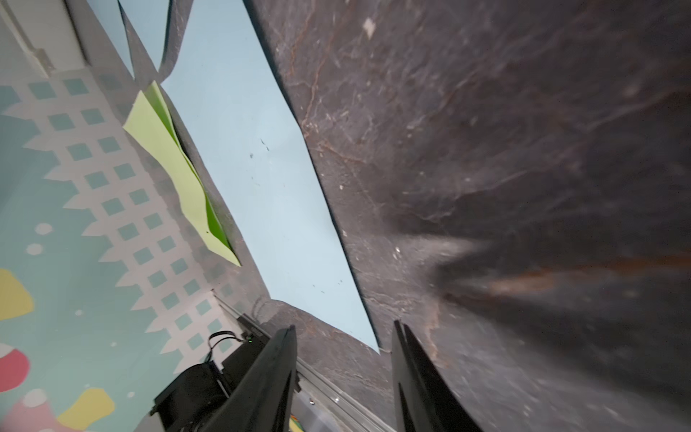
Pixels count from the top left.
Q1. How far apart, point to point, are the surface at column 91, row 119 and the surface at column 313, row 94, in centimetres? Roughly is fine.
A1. 70 centimetres

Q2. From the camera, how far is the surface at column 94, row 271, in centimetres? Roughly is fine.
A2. 51 centimetres

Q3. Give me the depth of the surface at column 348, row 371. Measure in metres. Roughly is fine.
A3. 0.21 metres

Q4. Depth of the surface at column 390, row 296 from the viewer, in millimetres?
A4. 124 millimetres

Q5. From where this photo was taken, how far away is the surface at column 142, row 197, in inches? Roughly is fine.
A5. 23 inches

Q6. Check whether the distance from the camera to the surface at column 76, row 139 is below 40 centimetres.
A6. no

